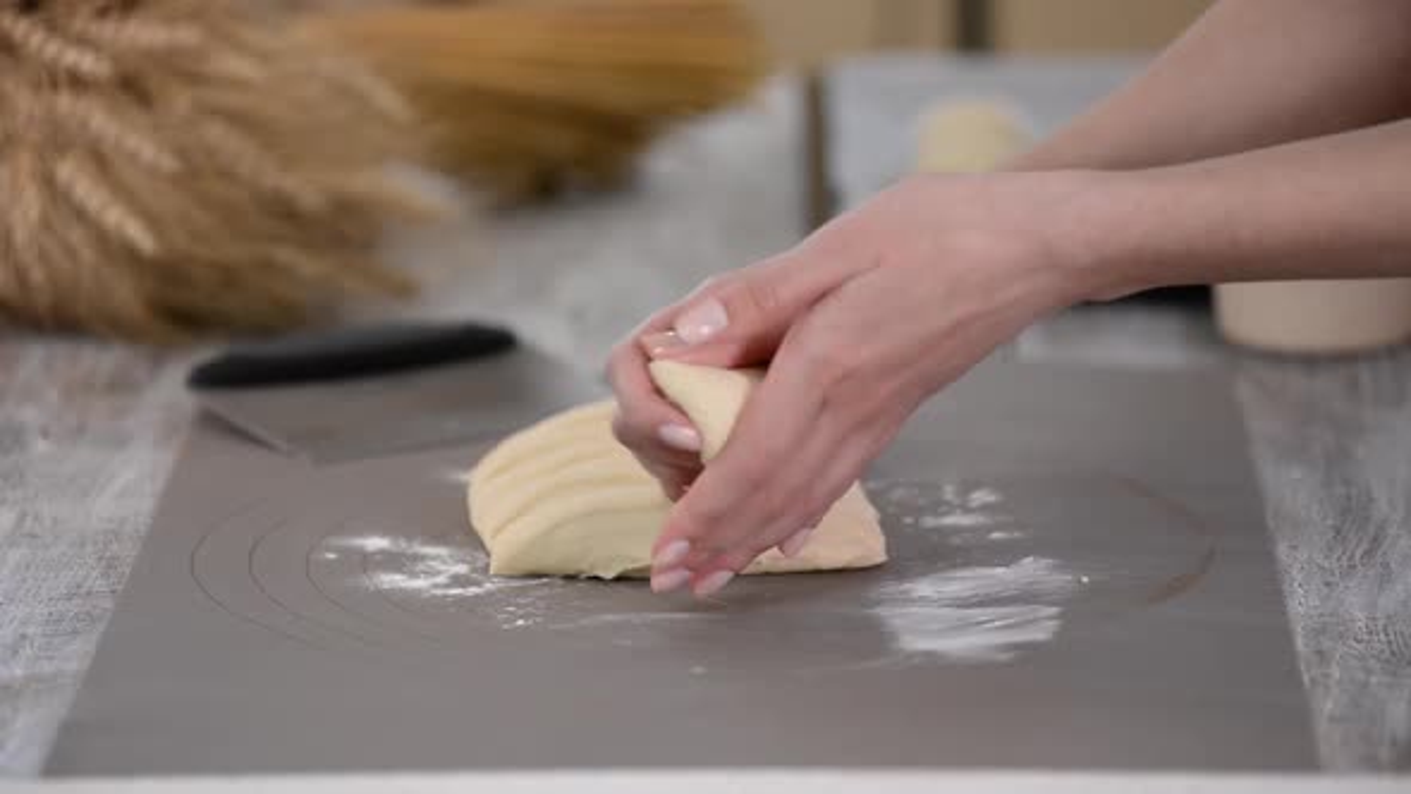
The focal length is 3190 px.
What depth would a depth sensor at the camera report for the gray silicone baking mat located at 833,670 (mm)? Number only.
1029
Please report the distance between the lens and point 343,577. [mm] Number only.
1113
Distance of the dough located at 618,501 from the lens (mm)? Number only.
1107
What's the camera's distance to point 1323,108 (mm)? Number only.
1164
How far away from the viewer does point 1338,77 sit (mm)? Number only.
1159
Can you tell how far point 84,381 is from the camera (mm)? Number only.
1379
